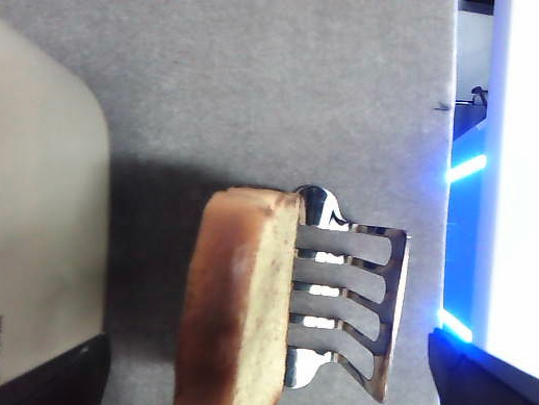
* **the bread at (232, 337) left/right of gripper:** left
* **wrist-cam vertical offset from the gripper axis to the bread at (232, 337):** 4 mm up
